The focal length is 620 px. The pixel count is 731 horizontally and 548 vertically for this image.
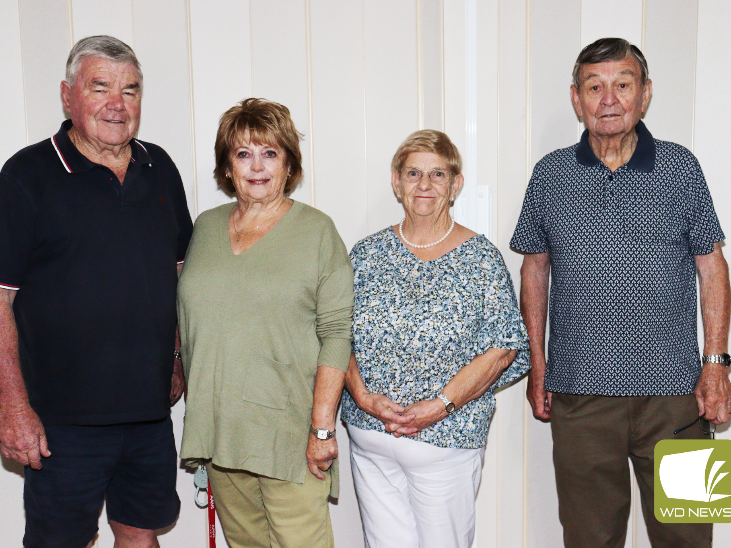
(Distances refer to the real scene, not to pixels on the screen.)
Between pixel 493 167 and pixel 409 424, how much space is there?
1063 millimetres

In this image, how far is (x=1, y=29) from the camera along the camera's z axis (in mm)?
2219

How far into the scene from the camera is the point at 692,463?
2.05m

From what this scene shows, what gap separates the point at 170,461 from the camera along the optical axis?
1.98m

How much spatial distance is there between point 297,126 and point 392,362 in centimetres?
102

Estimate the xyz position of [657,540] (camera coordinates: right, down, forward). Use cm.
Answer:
(96, 88, 205)

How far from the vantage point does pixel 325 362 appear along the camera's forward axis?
176 cm

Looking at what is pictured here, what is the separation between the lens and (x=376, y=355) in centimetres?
186

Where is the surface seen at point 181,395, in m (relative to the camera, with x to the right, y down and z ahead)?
(-0.65, 0.43, 2.18)

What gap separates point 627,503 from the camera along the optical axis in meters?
2.06

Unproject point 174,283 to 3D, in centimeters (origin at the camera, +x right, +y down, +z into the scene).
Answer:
(-59, 3, 190)

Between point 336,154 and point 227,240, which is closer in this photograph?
point 227,240

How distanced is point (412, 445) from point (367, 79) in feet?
4.48

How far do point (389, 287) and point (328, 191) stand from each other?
0.66m

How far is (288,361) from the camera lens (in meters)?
1.74

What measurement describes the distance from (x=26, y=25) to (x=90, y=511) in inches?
67.7

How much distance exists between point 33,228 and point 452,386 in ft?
4.17

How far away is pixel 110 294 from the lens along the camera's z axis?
175cm

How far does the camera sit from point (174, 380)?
2098 mm

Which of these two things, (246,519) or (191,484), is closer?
(246,519)

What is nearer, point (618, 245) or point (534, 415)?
point (618, 245)
